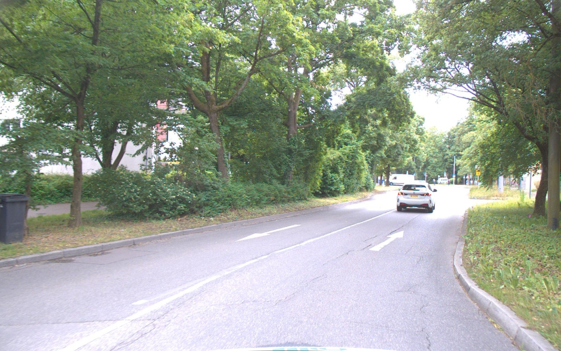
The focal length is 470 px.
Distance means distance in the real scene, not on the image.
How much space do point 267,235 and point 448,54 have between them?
7.64 m

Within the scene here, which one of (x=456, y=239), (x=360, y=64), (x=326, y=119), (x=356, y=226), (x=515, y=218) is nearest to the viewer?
(x=456, y=239)

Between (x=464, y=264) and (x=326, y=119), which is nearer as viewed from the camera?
(x=464, y=264)

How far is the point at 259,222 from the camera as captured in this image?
16725mm

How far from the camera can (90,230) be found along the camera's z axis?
11.5 meters

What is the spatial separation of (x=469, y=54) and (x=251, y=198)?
32.2 ft

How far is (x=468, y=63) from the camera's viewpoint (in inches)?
537

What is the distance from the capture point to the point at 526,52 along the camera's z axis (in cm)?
1358

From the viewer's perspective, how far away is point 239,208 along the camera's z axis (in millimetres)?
17661

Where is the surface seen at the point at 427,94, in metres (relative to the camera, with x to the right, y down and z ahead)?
(6.78, -3.55, 22.52)

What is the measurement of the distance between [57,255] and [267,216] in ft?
32.4

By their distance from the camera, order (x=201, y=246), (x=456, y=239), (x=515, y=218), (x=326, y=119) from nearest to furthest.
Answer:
1. (x=201, y=246)
2. (x=456, y=239)
3. (x=515, y=218)
4. (x=326, y=119)

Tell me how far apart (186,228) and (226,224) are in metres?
2.09

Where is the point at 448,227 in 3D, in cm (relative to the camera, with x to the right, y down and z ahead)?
(545, 175, 1576)

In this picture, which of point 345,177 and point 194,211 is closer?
point 194,211

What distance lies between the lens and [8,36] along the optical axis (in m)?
10.1

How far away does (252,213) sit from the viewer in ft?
58.8

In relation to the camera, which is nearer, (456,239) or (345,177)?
(456,239)

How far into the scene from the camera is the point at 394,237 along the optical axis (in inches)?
510

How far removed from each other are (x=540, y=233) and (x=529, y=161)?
28.6 ft

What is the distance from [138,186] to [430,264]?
28.3ft

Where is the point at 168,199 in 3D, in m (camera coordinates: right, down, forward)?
(-3.45, 0.75, 13.98)

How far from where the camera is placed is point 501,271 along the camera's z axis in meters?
6.75
